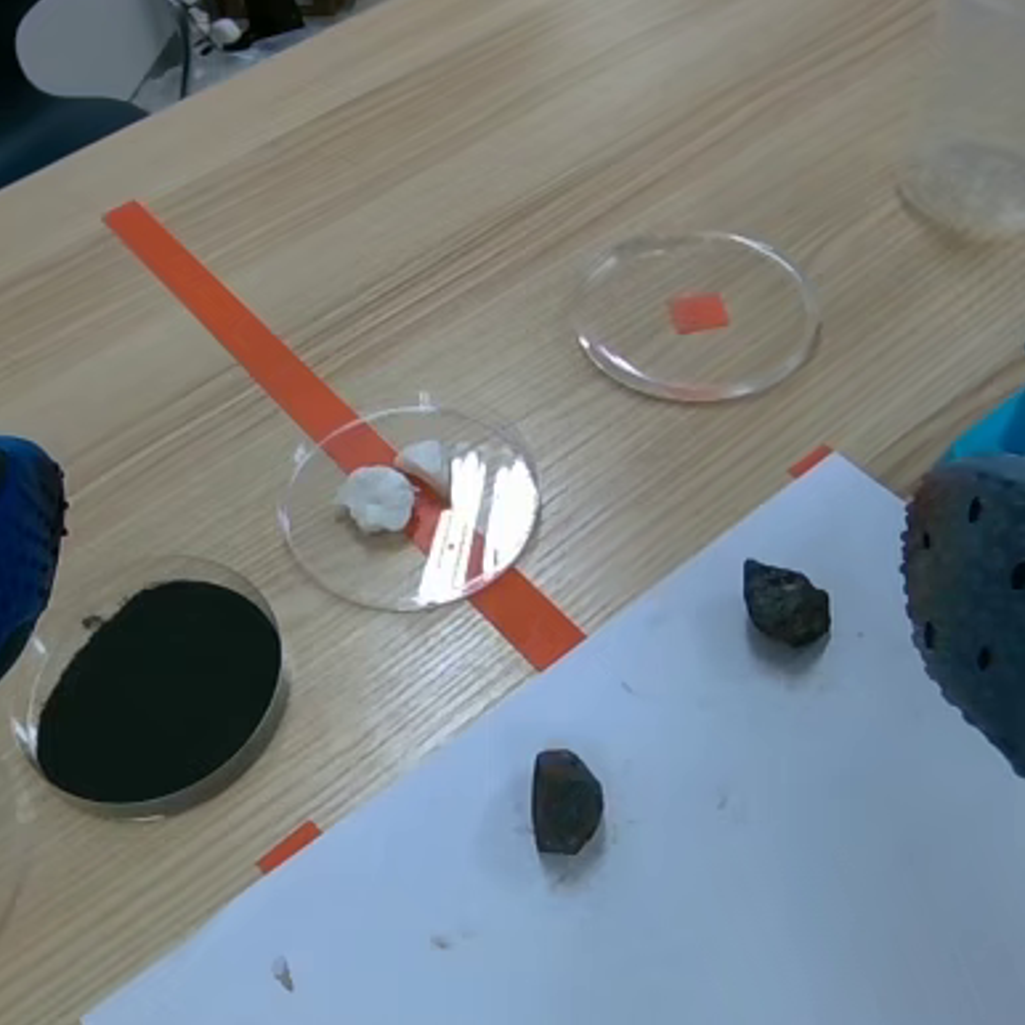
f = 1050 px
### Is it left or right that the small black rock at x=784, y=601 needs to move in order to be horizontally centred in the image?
left

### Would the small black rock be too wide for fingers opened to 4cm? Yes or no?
No

